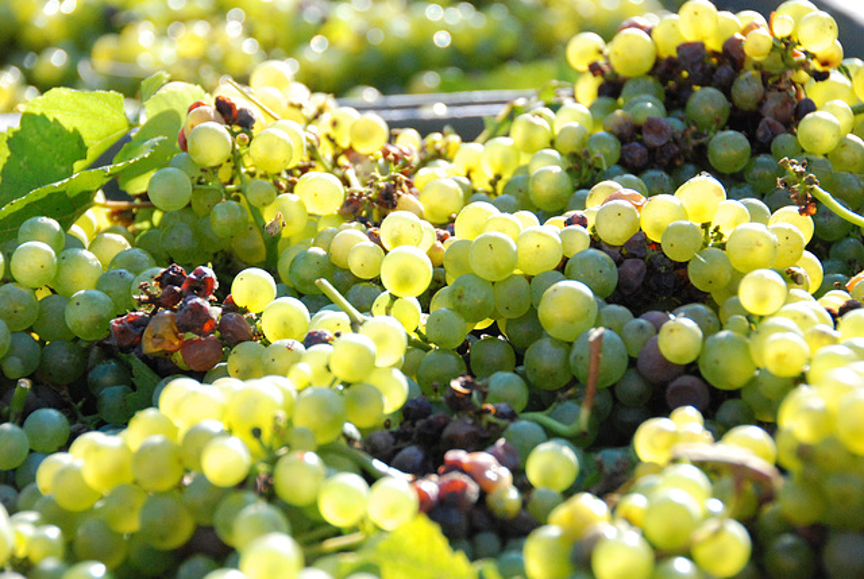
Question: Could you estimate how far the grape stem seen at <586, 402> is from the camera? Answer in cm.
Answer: 30.1

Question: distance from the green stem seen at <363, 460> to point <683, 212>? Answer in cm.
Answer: 11.8

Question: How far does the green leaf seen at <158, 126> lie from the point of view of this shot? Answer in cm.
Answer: 42.9

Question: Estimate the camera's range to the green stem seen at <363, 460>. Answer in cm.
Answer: 28.6

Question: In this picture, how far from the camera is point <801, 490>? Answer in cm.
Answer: 25.8

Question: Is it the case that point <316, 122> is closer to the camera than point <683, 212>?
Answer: No

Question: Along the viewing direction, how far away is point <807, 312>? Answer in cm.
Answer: 30.4

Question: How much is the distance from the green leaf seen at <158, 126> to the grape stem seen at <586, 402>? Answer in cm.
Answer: 20.2

